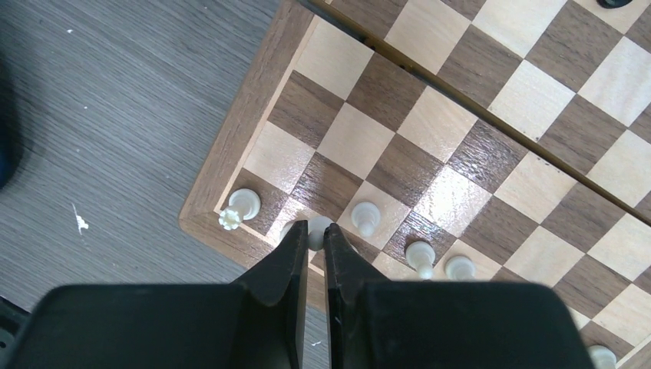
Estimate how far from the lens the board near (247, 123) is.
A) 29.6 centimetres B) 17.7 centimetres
B
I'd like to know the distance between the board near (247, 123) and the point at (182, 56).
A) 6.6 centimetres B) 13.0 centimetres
A
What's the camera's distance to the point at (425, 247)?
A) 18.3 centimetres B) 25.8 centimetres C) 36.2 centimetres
A
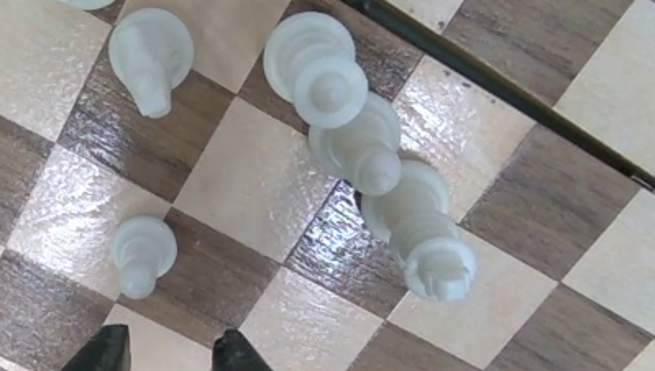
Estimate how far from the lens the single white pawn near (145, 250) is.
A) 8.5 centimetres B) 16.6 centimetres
B
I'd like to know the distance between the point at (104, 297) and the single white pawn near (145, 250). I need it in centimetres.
1.8 centimetres.
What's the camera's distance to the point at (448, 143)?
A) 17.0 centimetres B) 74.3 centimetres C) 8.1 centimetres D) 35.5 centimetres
A
